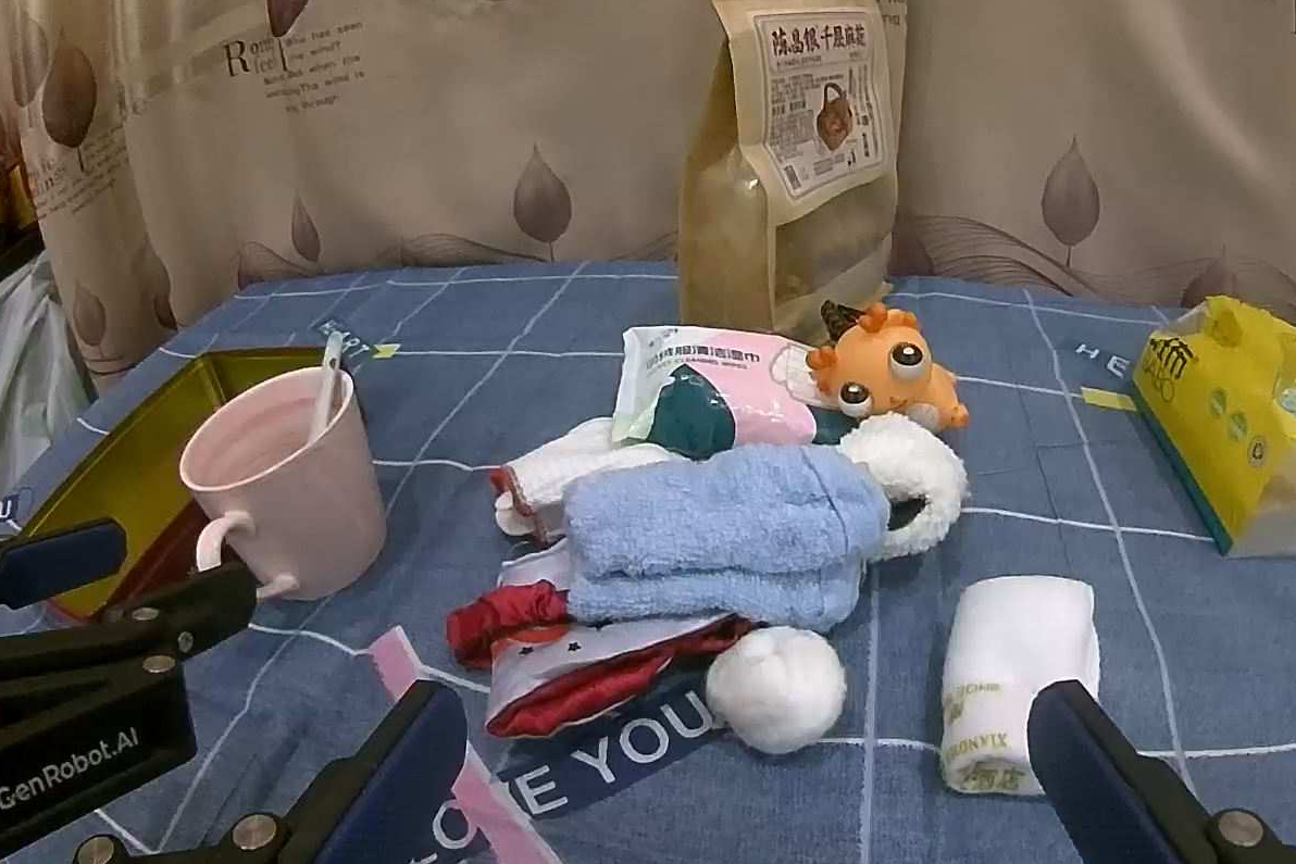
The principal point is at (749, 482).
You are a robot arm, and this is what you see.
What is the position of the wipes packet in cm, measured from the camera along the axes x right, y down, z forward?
[-1.8, -4.3, 30.3]
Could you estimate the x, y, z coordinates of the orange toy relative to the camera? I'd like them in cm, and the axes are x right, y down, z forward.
[6.3, -5.3, 29.5]
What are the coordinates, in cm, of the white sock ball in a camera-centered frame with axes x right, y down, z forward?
[0.9, 6.1, 19.9]
